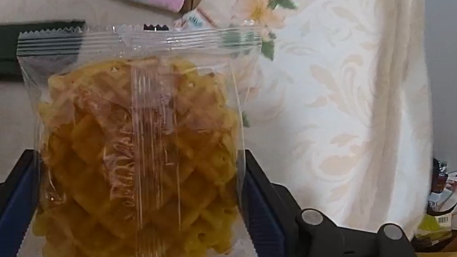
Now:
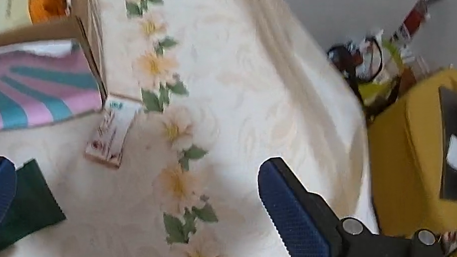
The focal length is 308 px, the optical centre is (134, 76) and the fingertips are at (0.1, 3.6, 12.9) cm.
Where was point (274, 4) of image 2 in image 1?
[412, 28]
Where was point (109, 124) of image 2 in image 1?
[175, 31]
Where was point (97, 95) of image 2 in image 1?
out of view
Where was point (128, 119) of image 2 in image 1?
[197, 40]
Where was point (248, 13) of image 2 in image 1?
[380, 30]
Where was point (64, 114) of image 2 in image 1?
out of view
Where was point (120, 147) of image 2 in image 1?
[170, 57]
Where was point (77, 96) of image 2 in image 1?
out of view
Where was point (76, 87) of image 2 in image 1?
out of view
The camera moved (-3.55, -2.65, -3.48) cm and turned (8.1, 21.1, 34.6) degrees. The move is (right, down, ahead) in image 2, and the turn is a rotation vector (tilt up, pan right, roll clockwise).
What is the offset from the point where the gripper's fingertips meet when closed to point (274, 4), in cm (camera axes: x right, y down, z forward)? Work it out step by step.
Same point in image 1: (412, 28)
Lens distortion: too large to triangulate
Depth by eye: about 22.1 cm
Right of the camera: about 11.1 cm
Down from the camera: about -5.7 cm
From the fingertips = (right, down, depth) - fingertips = (11.1, -5.7, 22.1) - (0.1, 3.6, 12.9) = (11.0, -9.3, 9.2) cm
Is that point where the fingertips would close? no
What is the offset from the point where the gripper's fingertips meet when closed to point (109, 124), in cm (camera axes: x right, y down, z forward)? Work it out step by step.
Same point in image 1: (175, 31)
Lens distortion: small
Without the rotation = (175, 31) rotated by (-8.1, -21.1, -34.6) degrees = (46, 91)
Shift in x = 46 - 109 = -63 px
Pixels from centre = 46 - 134 = -88 px
Depth = (focal length * move right - pixels from centre * move ahead) / shift = (308 * (-3.55) - (-88) * (-3.48)) / (-63) = (-1093.4 - 306.24) / (-63) = -1399.64 / (-63) = 22.2 cm
Right of the camera = (x - centre x) * depth / focal length = (109 - 134) * 22.2 / 308 = -1.8 cm
Down from the camera = (y - centre y) * depth / focal length = (124 - 76) * 22.2 / 308 = 3.5 cm
From the fingertips = (right, down, depth) - fingertips = (-1.8, 3.5, 22.2) - (0.1, 3.6, 12.9) = (-1.9, -0.1, 9.3) cm
Is that point where the fingertips would close? no
